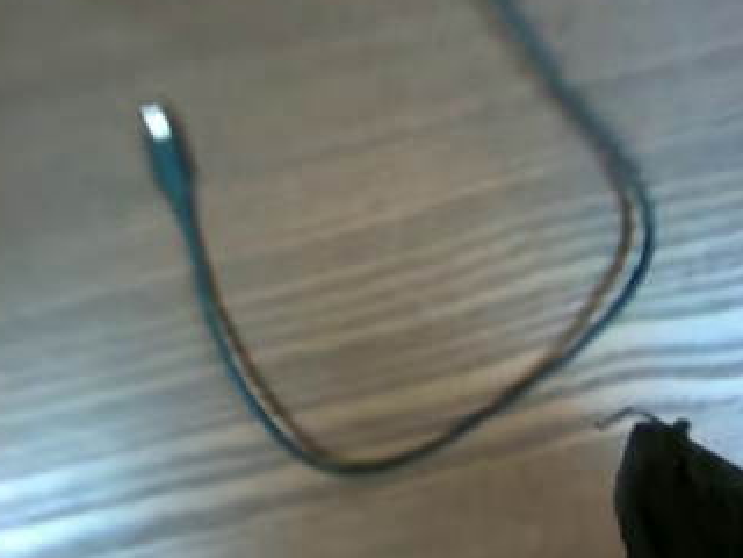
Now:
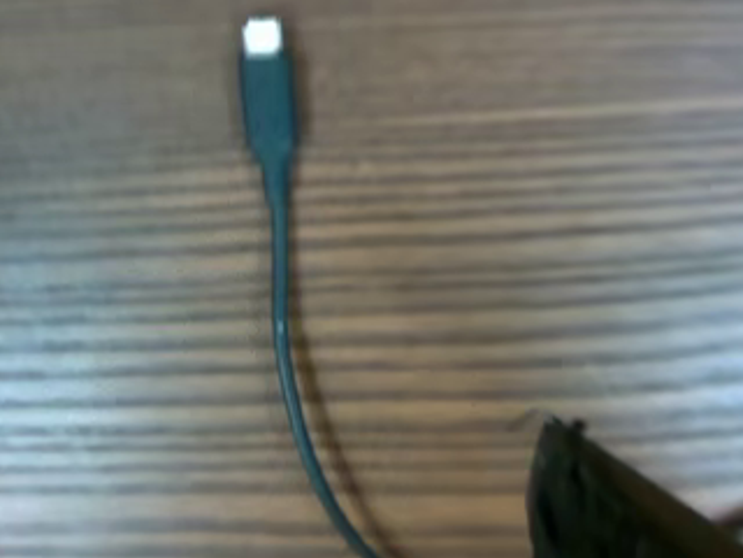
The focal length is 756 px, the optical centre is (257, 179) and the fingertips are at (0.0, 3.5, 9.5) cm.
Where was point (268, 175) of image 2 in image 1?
[177, 208]
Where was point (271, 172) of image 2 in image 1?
[179, 205]
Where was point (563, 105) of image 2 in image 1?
[347, 134]
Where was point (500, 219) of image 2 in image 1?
[329, 211]
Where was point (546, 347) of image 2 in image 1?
[378, 285]
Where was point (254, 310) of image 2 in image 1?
[188, 299]
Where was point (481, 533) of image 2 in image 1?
[373, 425]
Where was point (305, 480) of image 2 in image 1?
[247, 412]
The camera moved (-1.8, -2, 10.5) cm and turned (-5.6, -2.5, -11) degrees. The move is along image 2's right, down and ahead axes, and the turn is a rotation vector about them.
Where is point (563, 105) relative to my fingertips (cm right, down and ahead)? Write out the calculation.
In image 1: (347, 134)
Lens distortion: small
Without the rotation = (347, 134) rotated by (5.6, 2.5, 11) degrees = (396, 81)
Disparity in x = 396 - 563 = -167 px
Pixels from centre = 396 - 257 = 139 px
Depth = (focal length * move right - pixels from centre * move ahead) / disparity = (756 * (-1.8) - 139 * 10.5) / (-167) = (-1360.8 - 1459.5) / (-167) = -2820.3 / (-167) = 16.9 cm
Right of the camera = (x - centre x) * depth / focal length = (563 - 257) * 16.9 / 756 = 6.8 cm
Down from the camera = (y - centre y) * depth / focal length = (105 - 179) * 16.9 / 756 = -1.7 cm
Offset = (right, down, depth) - fingertips = (6.8, -1.7, 16.9) - (0.0, 3.5, 9.5) = (6.8, -5.2, 7.4) cm
Between the fingers? no
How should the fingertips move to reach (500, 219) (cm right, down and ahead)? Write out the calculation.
In image 1: (329, 211)
Lens distortion: small
Without the rotation = (329, 211) rotated by (5.6, 2.5, 11) degrees = (362, 154)
Disparity in x = 362 - 500 = -138 px
Pixels from centre = 362 - 257 = 105 px
Depth = (focal length * move right - pixels from centre * move ahead) / disparity = (756 * (-1.8) - 105 * 10.5) / (-138) = (-1360.8 - 1102.5) / (-138) = -2463.3 / (-138) = 17.9 cm
Right of the camera = (x - centre x) * depth / focal length = (500 - 257) * 17.9 / 756 = 5.8 cm
Down from the camera = (y - centre y) * depth / focal length = (219 - 179) * 17.9 / 756 = 0.9 cm
Offset = (right, down, depth) - fingertips = (5.8, 0.9, 17.9) - (0.0, 3.5, 9.5) = (5.8, -2.6, 8.4) cm
Between the fingers? no
